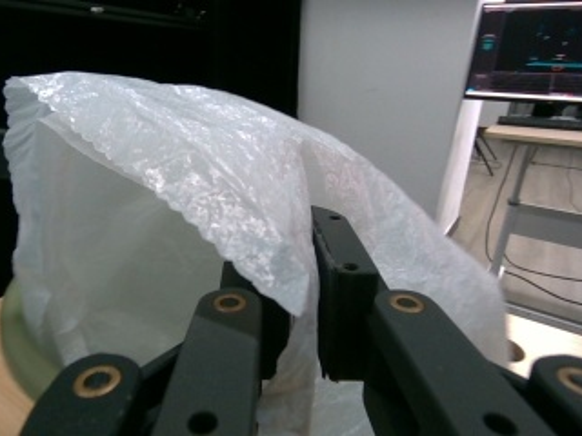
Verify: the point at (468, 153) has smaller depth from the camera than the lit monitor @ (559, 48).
No.
